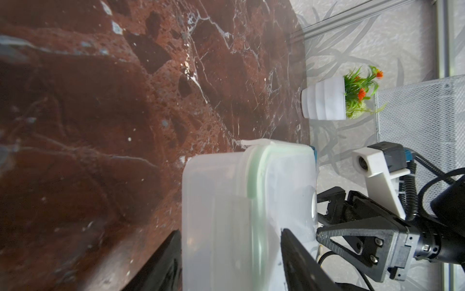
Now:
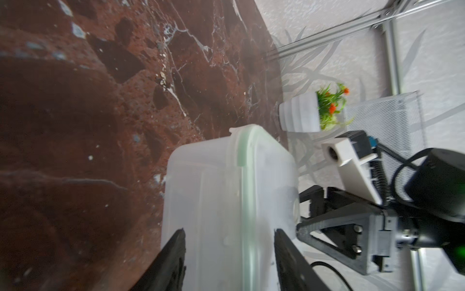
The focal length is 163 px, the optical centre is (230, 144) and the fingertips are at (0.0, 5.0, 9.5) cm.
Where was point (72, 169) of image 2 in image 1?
[116, 148]
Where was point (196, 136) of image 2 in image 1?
[217, 123]
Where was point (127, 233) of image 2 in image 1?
[159, 203]
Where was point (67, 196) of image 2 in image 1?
[114, 170]
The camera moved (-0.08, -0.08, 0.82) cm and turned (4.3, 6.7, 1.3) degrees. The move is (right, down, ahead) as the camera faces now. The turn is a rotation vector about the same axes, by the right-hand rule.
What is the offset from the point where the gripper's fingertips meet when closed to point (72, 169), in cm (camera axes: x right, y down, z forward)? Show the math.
In image 1: (116, 148)
Lens distortion: small, but non-square pixels can throw off triangulation
Depth ≈ 7.9 cm
Right of the camera = (x − centre x) × depth ÷ focal length = (72 − 230) × 7.9 ÷ 163 = -7.7 cm
Down from the camera = (y − centre y) × depth ÷ focal length = (169 − 144) × 7.9 ÷ 163 = 1.2 cm
From the fingertips = (right, down, depth) − fingertips = (-7.7, 1.2, 7.9) − (0.0, 5.0, 9.5) = (-7.7, -3.8, -1.6) cm
Between the fingers? no
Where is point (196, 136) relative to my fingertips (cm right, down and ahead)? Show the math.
In image 1: (217, 123)
Lens distortion: small
Without the rotation = (217, 123) rotated by (-4.3, -6.7, -1.3) degrees = (197, 136)
Shift in x = 197 − 196 = 1 px, too small to triangulate
Depth ≈ 16.3 cm
Right of the camera = (x − centre x) × depth ÷ focal length = (196 − 230) × 16.3 ÷ 163 = -3.4 cm
Down from the camera = (y − centre y) × depth ÷ focal length = (136 − 144) × 16.3 ÷ 163 = -0.8 cm
From the fingertips = (right, down, depth) − fingertips = (-3.4, -0.8, 16.3) − (0.0, 5.0, 9.5) = (-3.4, -5.8, 6.8) cm
Between the fingers? no
